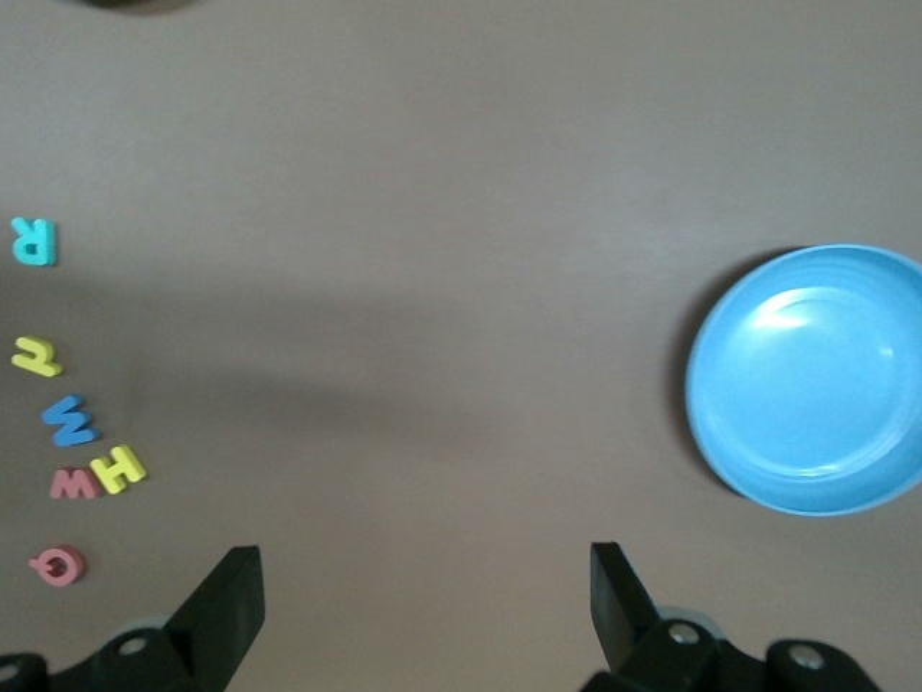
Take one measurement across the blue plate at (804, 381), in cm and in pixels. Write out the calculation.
Actual span ≈ 19.3 cm
Edges: (803, 250), (803, 513)
Span in the image = 513 − 250 = 263 px
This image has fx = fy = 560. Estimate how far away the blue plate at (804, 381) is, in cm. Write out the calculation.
Depth = focal length × actual span / span in the image = 560 × 19.3 / 263 = 41.1 cm
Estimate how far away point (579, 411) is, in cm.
42.5
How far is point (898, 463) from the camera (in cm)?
40.7
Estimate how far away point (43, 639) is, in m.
0.47
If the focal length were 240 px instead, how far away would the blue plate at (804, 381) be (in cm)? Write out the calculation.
Depth = focal length × actual span / span in the image = 240 × 19.3 / 263 = 17.6 cm
